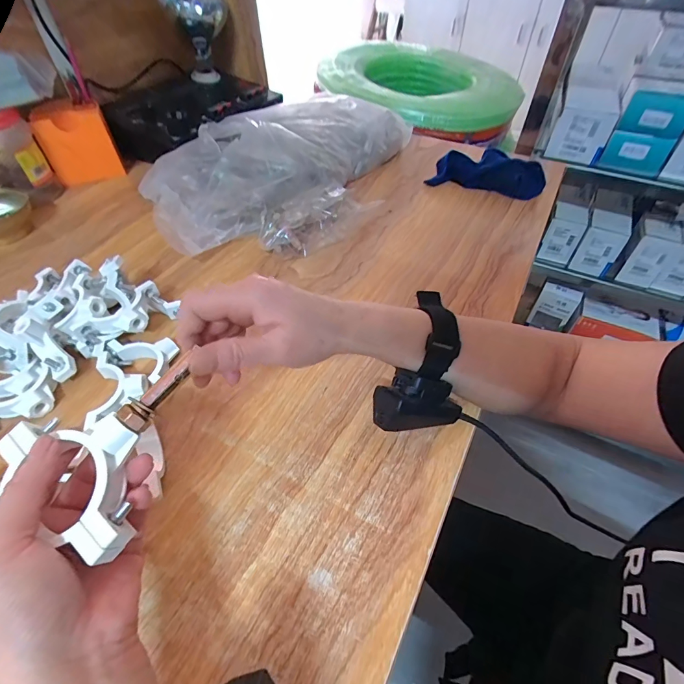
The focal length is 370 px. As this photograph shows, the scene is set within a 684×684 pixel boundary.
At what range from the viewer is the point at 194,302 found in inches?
8.59

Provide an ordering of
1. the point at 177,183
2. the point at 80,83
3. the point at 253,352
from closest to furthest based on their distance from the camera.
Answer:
the point at 253,352 < the point at 177,183 < the point at 80,83

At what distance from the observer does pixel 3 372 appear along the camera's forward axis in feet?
1.198

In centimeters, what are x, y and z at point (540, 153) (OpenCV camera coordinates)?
(38.1, -36.2, 71.8)

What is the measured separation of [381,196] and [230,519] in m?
0.511

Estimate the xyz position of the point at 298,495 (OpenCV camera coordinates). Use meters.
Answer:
(-0.033, 0.119, 0.290)

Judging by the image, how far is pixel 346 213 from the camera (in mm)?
531

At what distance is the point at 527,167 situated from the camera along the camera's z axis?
0.564 m

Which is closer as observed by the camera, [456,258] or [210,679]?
[210,679]

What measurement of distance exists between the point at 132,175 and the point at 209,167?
20.4 centimetres

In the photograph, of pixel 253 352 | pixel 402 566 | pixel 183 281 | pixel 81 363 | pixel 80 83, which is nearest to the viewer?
pixel 253 352

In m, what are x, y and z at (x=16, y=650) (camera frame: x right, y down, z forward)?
(-0.131, 0.124, 0.150)

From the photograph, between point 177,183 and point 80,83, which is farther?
point 80,83

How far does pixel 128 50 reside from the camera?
703 millimetres

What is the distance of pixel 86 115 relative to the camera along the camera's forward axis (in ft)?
1.871

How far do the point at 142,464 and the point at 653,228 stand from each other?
3.149 feet

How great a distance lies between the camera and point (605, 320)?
0.915 meters

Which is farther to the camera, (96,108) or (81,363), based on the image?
(96,108)

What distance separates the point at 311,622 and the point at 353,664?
0.033 meters

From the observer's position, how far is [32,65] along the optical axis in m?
0.515

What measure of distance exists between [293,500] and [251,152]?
453 mm

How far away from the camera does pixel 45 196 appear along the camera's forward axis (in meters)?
0.588

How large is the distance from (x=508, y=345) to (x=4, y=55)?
717 mm
